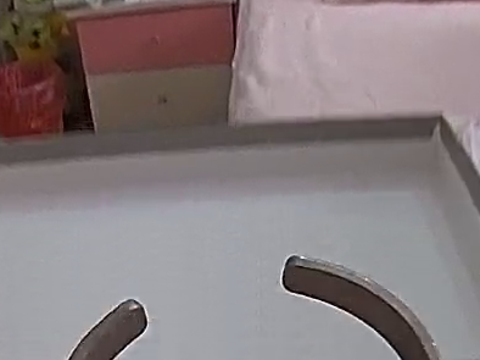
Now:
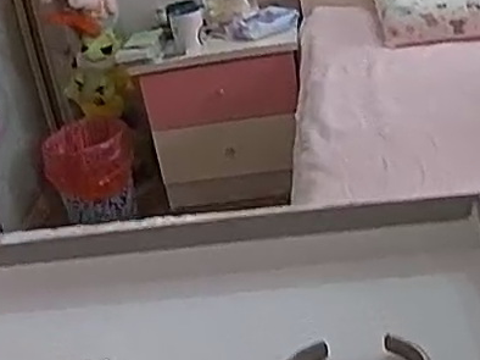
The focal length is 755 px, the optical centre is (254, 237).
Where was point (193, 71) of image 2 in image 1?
[130, 17]
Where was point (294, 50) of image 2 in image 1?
[232, 2]
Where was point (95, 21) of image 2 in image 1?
out of view
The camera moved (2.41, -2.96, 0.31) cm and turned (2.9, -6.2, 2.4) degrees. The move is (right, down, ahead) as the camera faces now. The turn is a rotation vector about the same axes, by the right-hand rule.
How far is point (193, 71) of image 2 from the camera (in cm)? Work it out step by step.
Match in image 1: (130, 17)
Lens distortion: too large to triangulate
Depth by eye ≈ 203.8 cm
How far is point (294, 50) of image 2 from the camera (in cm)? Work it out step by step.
Match in image 1: (232, 2)
Lens distortion: too large to triangulate
Depth by eye ≈ 198.0 cm
